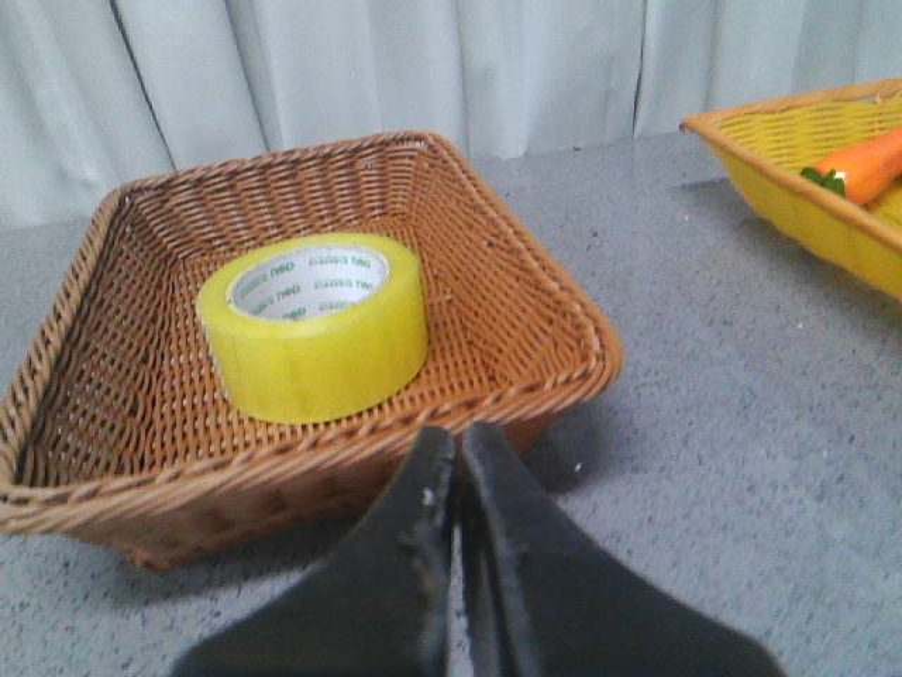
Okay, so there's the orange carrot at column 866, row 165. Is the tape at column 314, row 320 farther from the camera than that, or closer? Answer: Closer
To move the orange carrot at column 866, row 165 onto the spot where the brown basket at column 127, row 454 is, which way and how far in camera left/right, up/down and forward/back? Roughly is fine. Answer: Left by 416 mm, down by 159 mm and back by 137 mm
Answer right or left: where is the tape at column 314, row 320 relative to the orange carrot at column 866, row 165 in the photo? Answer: Left
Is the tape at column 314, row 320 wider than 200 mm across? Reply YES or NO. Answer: NO
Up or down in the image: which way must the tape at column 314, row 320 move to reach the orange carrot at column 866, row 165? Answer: Up
